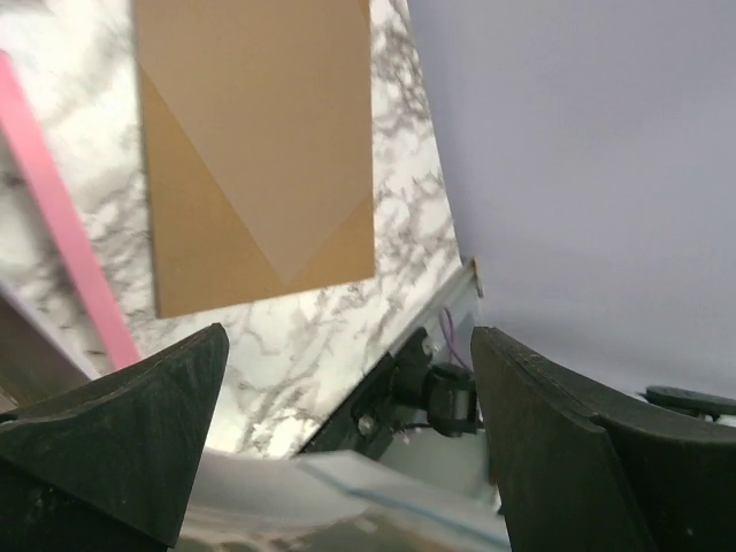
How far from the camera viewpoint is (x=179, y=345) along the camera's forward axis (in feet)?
0.402

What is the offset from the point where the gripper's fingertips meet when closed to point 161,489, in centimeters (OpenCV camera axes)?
(-4.2, 2.9, -4.7)

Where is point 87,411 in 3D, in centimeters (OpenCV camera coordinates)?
(-5.1, 2.3, 8.0)

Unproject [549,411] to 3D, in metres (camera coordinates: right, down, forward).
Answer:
(0.035, 0.026, 0.088)

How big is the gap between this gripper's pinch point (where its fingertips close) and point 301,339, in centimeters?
39.2

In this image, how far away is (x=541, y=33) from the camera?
1.957 feet

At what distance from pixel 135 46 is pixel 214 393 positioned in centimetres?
34.2

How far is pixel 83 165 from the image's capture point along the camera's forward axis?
336 millimetres

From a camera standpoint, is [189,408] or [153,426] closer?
[153,426]

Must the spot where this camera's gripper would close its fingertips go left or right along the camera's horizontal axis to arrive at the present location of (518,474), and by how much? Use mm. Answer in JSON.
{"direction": "right", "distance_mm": 41}

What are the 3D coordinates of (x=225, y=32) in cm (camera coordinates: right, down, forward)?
(-13.7, -23.4, 42.0)

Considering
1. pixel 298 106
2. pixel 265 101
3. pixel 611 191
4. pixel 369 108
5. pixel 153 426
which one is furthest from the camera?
pixel 611 191

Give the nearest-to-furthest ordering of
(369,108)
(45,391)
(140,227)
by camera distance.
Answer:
(45,391), (140,227), (369,108)

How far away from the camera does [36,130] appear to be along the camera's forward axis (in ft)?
0.971

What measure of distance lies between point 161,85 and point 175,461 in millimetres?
361

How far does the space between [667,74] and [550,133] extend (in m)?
0.155

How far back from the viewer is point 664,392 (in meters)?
0.542

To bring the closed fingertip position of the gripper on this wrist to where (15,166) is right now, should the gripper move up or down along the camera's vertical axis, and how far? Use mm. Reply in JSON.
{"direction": "up", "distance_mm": 98}

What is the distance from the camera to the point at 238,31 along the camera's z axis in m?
0.431

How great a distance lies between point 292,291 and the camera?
1.671ft

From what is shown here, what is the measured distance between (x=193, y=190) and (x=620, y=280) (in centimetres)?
64.6

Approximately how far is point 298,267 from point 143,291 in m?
0.175

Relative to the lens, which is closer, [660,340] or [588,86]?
[588,86]

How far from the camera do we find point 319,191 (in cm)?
53.1

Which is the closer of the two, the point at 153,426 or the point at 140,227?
the point at 153,426

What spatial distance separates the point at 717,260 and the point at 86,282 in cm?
75.6

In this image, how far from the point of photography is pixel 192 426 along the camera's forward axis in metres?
0.121
